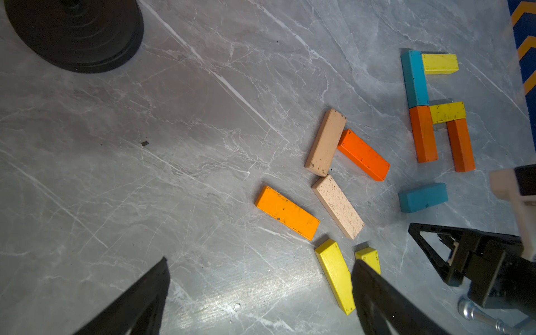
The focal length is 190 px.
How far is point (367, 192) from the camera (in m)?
0.29
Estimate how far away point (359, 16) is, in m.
0.31
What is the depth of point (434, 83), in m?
0.35
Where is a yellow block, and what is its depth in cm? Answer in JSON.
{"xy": [328, 251], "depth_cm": 24.7}
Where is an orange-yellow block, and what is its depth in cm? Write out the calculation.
Pixel: (270, 203)
Edge pixels: (259, 194), (315, 231)
Size in the image = √((315 − 259)² + (231 − 194)²) = 67 px
Physical size ≈ 8.7 cm
Depth = focal length × physical size / size in the image = 190 × 8.7 / 67 = 24.7 cm
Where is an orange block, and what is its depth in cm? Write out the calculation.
Pixel: (352, 147)
Edge pixels: (341, 136), (386, 175)
Size in the image = √((386 − 341)² + (175 − 136)²) = 60 px
Physical size ≈ 9.1 cm
Depth = focal length × physical size / size in the image = 190 × 9.1 / 60 = 28.8 cm
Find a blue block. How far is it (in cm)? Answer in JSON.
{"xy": [428, 196], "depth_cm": 30.5}
